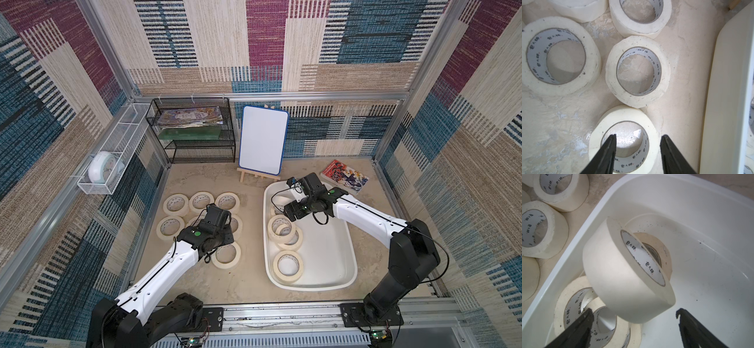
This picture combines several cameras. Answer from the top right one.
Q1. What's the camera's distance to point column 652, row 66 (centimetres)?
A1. Depth: 20.8 centimetres.

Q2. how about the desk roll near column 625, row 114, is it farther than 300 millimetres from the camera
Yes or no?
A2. no

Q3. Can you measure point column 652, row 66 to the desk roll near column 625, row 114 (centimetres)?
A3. Roughly 10.8 centimetres.

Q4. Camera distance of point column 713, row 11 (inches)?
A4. Approximately 9.2 inches.

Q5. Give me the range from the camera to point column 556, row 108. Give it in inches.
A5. Roughly 7.0 inches.

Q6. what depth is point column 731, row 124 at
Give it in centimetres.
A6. The depth is 14.6 centimetres.

